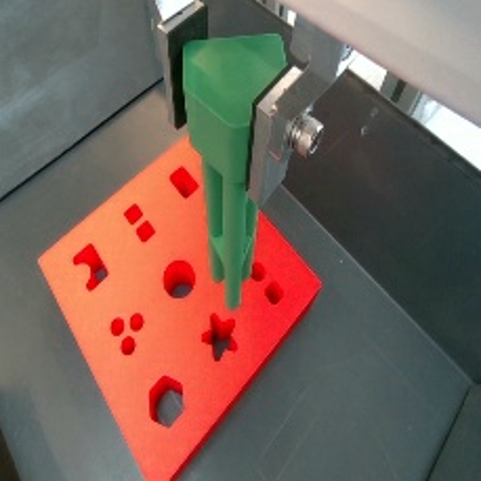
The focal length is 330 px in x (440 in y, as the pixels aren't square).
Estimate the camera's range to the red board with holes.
356 millimeters
